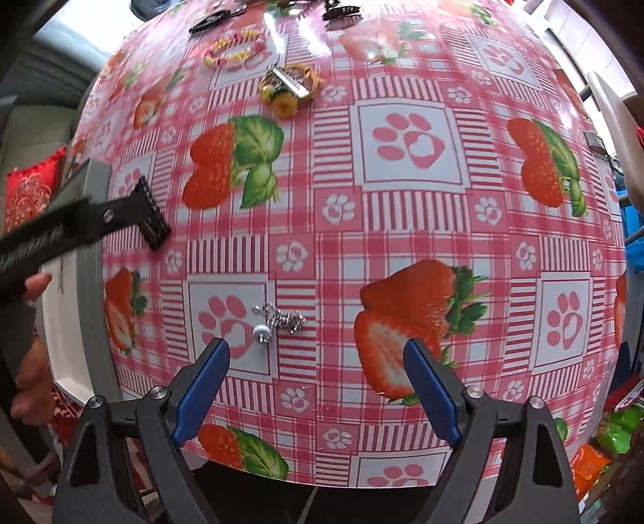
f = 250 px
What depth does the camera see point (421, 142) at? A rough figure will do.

5in.

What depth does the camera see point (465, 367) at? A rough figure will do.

5in.

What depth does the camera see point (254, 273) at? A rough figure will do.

6in.

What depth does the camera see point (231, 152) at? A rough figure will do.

6in.

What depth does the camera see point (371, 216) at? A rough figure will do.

6in.

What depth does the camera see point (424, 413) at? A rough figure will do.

5in.

